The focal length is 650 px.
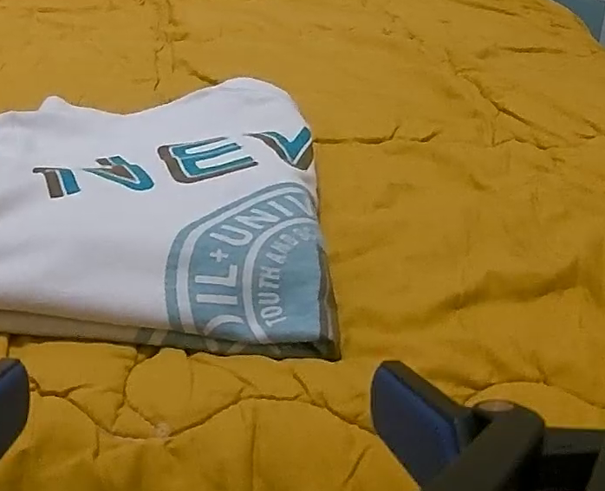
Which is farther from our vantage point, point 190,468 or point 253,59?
point 253,59

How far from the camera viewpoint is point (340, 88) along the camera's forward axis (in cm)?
66.4

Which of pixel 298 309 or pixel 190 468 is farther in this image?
pixel 298 309

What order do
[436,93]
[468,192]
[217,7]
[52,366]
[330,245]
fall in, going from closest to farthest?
1. [52,366]
2. [330,245]
3. [468,192]
4. [436,93]
5. [217,7]

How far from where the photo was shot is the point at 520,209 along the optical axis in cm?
43.6

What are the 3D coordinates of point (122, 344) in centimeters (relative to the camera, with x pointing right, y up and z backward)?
(-8.8, -4.9, -30.9)

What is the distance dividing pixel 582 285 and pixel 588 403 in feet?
0.316

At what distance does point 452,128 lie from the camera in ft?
1.953

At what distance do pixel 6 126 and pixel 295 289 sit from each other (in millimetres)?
305

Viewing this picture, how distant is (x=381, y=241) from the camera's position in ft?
1.293

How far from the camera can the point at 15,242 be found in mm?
326

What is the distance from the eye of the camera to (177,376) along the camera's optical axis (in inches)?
11.41

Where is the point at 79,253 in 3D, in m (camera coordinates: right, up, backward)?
(-0.115, -0.005, -0.322)

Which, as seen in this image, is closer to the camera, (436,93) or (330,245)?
(330,245)

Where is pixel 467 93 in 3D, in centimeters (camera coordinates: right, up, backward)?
(18.1, 16.0, -67.3)

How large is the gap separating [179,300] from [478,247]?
7.27 inches

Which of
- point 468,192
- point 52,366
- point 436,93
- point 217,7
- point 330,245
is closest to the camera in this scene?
point 52,366

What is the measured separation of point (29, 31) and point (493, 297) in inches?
30.81

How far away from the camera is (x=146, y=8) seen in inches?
38.08

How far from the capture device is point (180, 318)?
0.307 m

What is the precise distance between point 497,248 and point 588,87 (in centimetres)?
47.0

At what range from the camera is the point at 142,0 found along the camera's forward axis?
1037 millimetres

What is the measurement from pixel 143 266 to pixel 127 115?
0.273 meters
